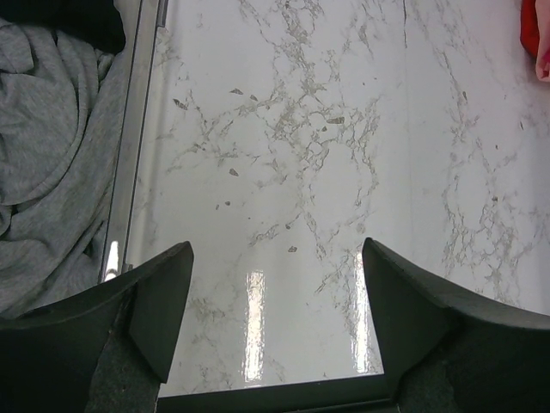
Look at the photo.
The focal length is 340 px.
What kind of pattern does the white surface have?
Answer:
Grey marble-like veining
How far does the grey t-shirt at (x=51, y=146) sit from point (x=84, y=78) (m)? Leave out the unit.
Answer:
0.063
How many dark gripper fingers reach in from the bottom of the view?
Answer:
There are two gripper fingers.
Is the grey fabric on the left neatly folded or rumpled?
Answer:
Rumpled
